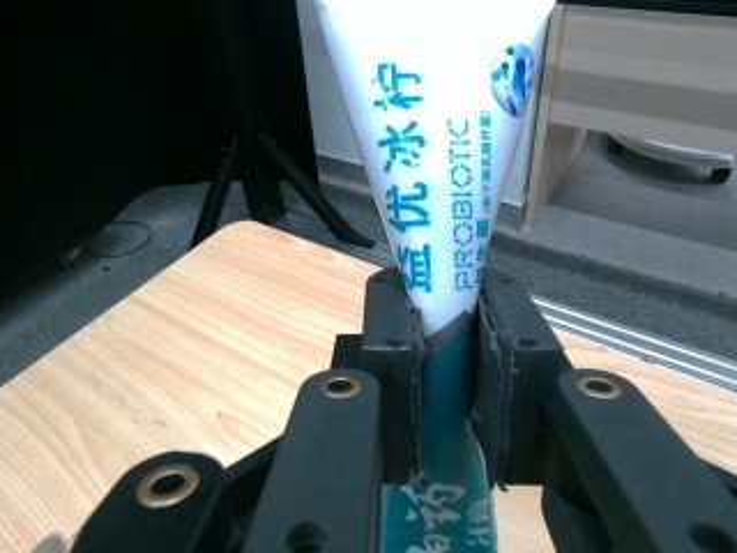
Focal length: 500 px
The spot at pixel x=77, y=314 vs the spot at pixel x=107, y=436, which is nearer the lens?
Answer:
It's the spot at pixel x=107, y=436.
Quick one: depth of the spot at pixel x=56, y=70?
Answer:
Somewhere near 4.0 feet.
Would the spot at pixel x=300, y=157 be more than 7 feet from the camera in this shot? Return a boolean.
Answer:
False
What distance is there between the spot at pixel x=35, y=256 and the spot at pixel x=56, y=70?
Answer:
They're about 1.6 feet apart.
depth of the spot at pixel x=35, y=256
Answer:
Roughly 4.5 feet from the viewpoint.
